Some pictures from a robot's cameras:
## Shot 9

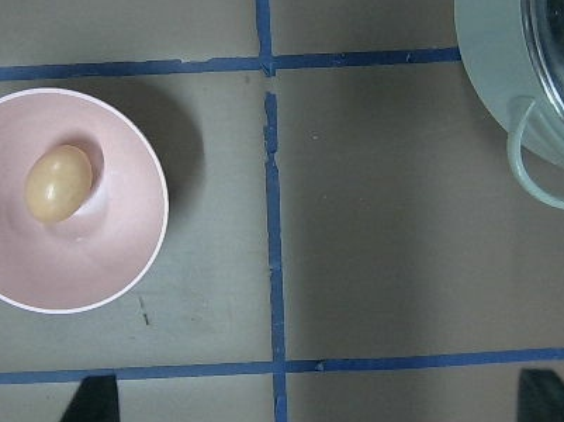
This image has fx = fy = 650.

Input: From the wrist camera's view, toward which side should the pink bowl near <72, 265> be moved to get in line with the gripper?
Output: Right
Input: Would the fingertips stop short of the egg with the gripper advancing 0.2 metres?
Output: Yes
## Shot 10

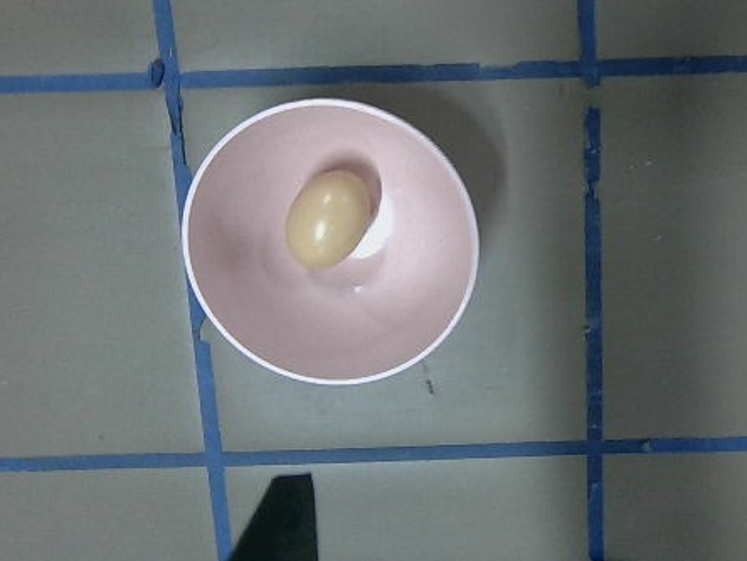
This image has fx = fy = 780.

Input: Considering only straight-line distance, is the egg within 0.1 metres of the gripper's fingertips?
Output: No
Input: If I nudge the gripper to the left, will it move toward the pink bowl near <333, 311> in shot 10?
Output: Yes
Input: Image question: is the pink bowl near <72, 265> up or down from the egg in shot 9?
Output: Down
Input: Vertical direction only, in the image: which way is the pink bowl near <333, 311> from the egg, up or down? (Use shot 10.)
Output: Down
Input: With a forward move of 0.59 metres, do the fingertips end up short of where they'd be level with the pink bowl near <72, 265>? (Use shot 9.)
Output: No
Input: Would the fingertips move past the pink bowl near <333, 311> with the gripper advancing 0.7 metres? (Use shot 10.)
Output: Yes
